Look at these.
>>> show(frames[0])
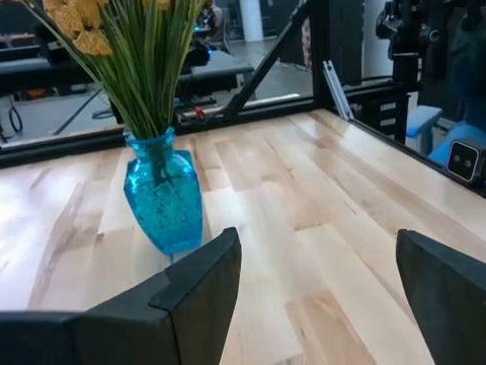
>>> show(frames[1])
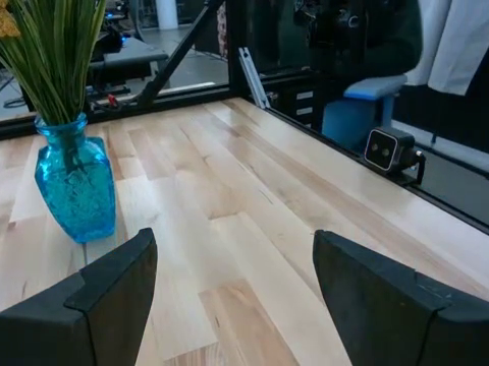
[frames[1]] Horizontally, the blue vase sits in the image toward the left.
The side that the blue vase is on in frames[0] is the left.
